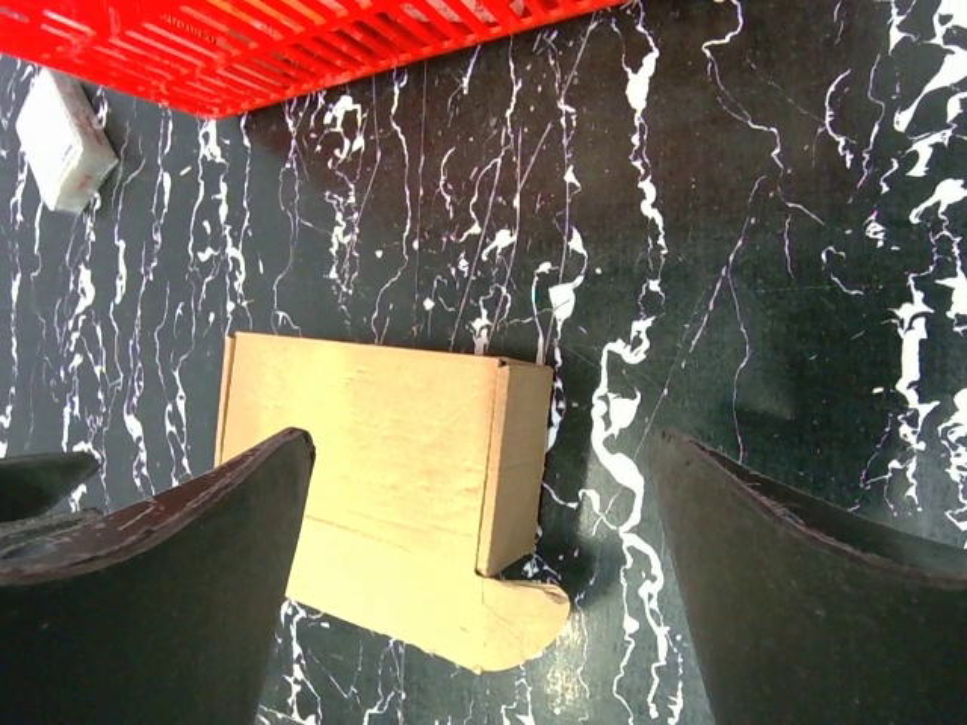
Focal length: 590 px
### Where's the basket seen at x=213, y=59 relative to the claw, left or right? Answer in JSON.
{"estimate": "left"}

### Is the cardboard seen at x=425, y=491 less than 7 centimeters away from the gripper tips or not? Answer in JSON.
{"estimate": false}

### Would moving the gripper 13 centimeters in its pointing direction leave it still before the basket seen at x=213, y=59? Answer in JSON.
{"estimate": true}

